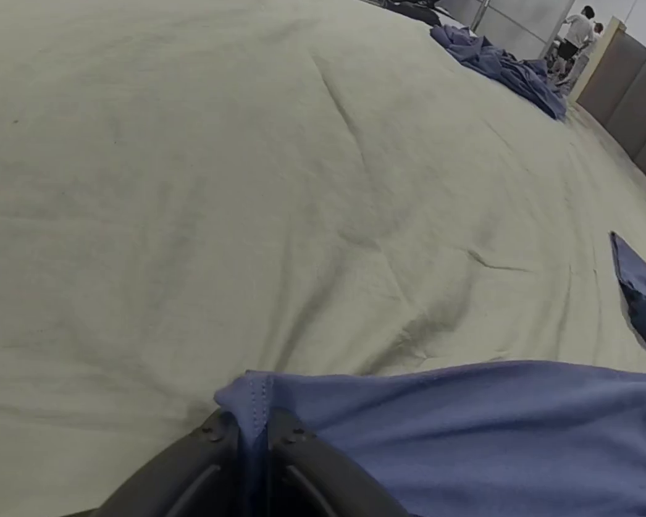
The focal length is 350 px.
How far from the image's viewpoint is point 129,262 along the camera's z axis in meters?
0.118

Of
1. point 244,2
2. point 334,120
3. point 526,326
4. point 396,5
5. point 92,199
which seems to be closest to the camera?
point 92,199

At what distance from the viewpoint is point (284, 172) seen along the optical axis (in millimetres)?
179

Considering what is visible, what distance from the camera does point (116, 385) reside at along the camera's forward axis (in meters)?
0.091

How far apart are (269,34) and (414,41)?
32.4 centimetres

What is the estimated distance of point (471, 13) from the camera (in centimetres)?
280.8

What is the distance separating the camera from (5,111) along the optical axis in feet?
0.469

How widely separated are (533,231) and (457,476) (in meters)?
0.194

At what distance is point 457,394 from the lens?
0.130 meters

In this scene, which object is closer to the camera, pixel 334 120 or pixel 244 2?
pixel 334 120

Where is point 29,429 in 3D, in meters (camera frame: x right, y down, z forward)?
(-0.085, 0.053, 0.070)

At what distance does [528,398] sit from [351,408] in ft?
0.292

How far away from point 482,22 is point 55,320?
12.582 feet

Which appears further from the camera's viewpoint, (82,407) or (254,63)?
(254,63)

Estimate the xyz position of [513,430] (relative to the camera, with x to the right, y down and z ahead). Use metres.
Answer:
(0.088, 0.075, 0.133)

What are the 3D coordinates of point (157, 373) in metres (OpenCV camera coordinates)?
(-0.051, 0.037, 0.098)

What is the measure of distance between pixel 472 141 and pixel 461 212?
127 mm

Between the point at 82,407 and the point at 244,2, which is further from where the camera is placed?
the point at 244,2

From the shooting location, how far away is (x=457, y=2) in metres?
2.959

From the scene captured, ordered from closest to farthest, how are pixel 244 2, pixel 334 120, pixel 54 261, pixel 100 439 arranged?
1. pixel 100 439
2. pixel 54 261
3. pixel 334 120
4. pixel 244 2

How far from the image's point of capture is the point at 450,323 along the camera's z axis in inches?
6.08

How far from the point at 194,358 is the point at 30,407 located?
57mm

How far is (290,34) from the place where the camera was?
341 mm
